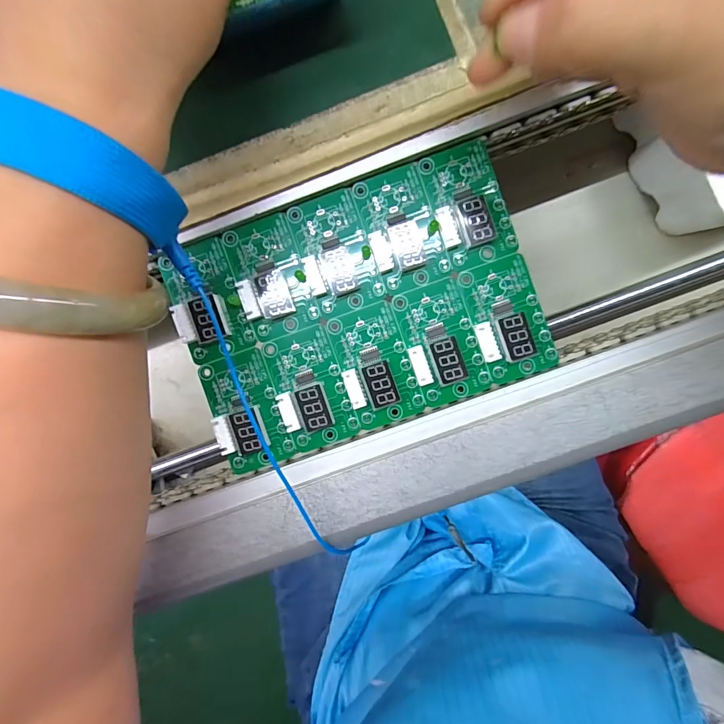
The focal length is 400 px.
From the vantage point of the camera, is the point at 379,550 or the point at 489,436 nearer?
the point at 489,436

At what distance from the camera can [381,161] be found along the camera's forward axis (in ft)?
0.674

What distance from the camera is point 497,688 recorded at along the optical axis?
17.1 centimetres

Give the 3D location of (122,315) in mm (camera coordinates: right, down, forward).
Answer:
(-76, -15, 125)

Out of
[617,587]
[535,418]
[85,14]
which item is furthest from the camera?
[617,587]

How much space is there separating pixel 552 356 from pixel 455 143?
0.402 ft

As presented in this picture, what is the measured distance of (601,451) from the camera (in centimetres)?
20.2

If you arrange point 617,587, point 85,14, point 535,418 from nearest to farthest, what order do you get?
1. point 85,14
2. point 535,418
3. point 617,587

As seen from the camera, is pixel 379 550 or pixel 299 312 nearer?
pixel 299 312

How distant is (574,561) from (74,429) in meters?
0.356

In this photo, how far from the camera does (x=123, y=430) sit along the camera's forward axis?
0.150 metres

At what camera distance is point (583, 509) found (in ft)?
1.235

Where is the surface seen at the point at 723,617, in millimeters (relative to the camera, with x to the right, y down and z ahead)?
(460, 326, 504)

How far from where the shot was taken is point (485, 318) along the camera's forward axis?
20.8 centimetres

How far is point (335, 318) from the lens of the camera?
21.1 cm

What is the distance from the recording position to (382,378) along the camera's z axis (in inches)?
8.03

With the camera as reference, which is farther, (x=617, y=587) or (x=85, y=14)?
(x=617, y=587)

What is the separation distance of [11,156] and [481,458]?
207 millimetres

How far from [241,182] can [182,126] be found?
3.5 cm

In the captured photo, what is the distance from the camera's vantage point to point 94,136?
111 millimetres

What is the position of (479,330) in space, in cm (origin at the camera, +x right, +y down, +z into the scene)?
(6.1, -1.6, 20.5)

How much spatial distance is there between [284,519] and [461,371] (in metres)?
0.118

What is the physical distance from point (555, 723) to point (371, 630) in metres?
0.191
